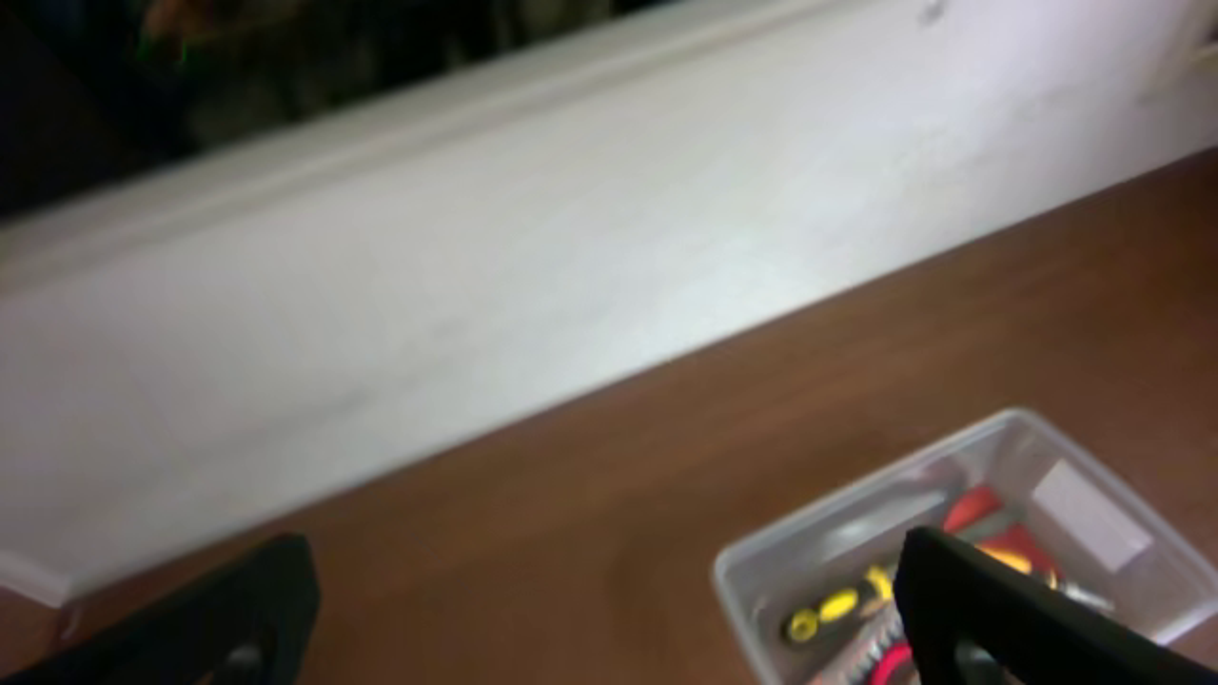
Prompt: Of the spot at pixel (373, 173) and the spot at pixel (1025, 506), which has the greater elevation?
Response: spot at pixel (373, 173)

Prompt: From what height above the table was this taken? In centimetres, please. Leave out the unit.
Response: 58.8

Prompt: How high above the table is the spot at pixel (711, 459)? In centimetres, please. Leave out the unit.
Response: 0.0

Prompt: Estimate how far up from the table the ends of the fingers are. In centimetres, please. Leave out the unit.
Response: 49.7

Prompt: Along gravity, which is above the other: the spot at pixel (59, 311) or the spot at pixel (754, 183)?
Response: spot at pixel (59, 311)

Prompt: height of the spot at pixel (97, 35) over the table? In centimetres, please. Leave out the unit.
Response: 48.7

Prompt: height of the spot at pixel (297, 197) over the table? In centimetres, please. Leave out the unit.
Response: 35.6

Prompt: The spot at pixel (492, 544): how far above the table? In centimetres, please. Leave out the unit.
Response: 0.0

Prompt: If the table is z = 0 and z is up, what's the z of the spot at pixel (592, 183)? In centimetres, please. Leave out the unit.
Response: 27.9

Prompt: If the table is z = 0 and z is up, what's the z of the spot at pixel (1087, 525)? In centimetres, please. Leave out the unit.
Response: 5.6

